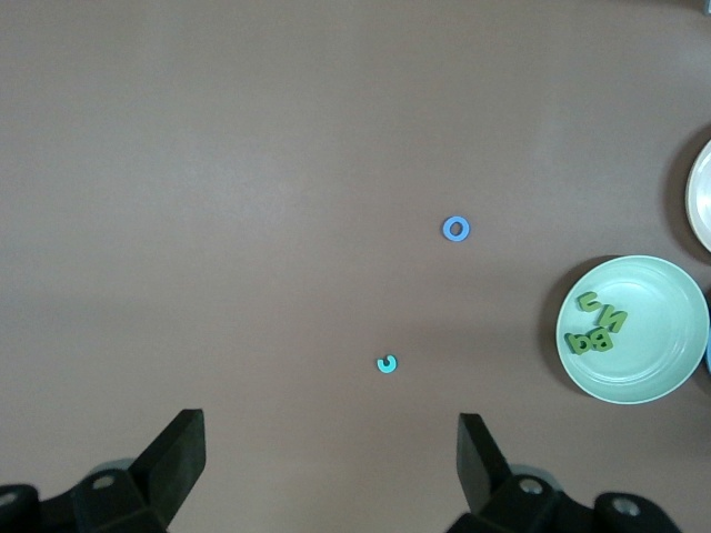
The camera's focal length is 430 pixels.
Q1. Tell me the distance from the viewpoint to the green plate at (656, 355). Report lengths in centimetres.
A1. 57.6 cm from the camera.

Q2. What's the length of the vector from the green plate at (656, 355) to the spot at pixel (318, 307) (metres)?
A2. Just about 0.461 m.

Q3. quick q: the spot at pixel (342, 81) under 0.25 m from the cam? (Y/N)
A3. N.

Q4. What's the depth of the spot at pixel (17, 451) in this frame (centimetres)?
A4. Around 60.7 cm.

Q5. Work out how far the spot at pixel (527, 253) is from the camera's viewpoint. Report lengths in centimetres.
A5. Looks like 57.1 cm.

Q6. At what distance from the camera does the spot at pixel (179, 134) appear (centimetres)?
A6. Approximately 56.0 cm.

